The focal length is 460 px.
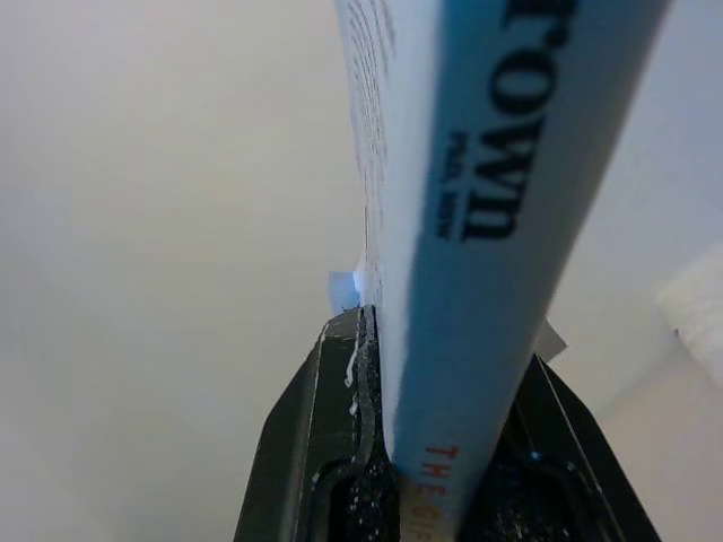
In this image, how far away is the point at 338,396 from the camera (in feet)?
0.22

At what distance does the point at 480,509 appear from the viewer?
0.06 meters

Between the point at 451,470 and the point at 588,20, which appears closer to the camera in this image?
the point at 588,20

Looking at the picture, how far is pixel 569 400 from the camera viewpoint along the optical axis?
68 mm

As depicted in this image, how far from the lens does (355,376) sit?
6.9 cm

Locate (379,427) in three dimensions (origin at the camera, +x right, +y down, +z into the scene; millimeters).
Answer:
(2, 21, 63)

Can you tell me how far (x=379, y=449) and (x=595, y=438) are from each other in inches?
1.19

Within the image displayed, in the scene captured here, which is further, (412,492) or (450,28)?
(412,492)

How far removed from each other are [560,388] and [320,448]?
1.47 inches

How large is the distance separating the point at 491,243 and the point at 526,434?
29mm

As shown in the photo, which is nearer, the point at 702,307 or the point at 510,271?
the point at 510,271

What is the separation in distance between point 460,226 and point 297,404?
0.119ft

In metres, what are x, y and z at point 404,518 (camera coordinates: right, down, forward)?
(0.006, 0.036, 0.067)

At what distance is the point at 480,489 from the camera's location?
0.06 meters

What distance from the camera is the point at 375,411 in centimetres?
6.4

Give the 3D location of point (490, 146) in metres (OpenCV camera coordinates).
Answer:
(0.012, -0.012, 0.045)

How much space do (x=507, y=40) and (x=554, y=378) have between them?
51 mm

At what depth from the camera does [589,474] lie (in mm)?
60

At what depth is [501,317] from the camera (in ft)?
0.18

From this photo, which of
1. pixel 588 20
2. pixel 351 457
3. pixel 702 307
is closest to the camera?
pixel 588 20

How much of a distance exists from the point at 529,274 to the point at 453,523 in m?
0.04

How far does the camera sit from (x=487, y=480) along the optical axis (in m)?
0.06

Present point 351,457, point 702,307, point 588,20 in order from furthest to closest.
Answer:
1. point 702,307
2. point 351,457
3. point 588,20
